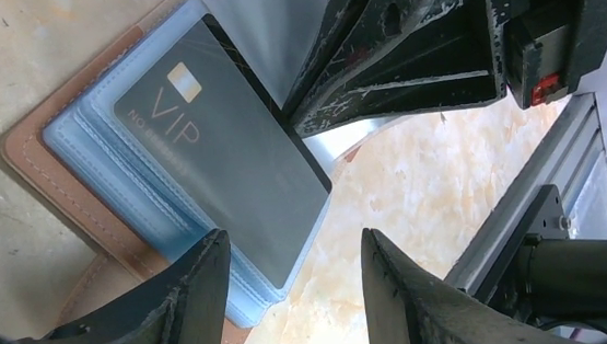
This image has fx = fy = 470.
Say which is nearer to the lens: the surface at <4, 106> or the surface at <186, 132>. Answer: the surface at <4, 106>
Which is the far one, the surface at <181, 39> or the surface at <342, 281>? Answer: the surface at <342, 281>
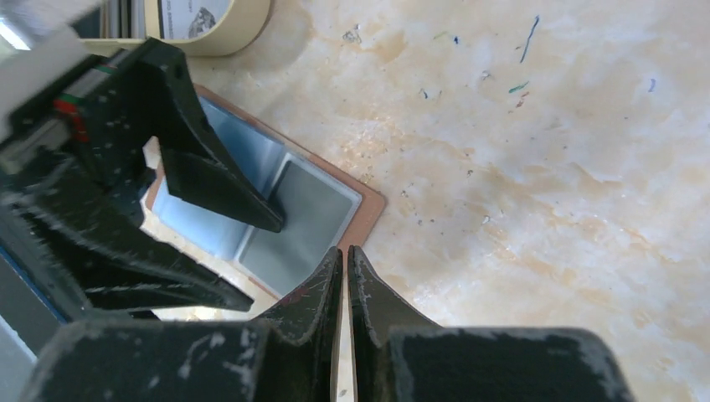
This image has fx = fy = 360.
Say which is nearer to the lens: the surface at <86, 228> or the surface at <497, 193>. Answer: the surface at <86, 228>
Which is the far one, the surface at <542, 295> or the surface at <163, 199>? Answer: the surface at <163, 199>
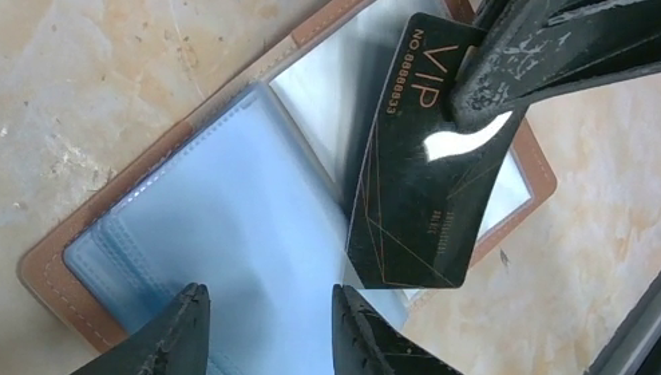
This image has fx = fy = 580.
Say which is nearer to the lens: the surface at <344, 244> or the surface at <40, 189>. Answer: the surface at <40, 189>
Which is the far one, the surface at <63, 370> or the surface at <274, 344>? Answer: the surface at <274, 344>
